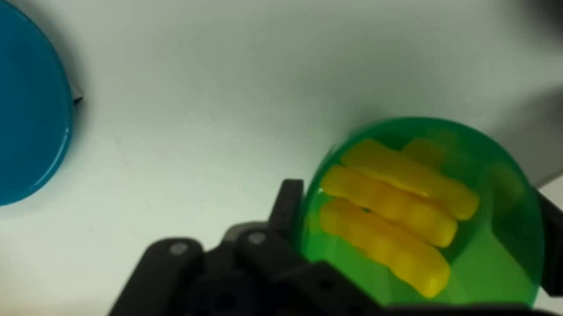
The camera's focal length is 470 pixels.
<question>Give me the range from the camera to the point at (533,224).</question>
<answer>130 mm</answer>
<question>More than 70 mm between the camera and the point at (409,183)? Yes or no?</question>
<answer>yes</answer>
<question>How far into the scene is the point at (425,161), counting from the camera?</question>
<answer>163 mm</answer>
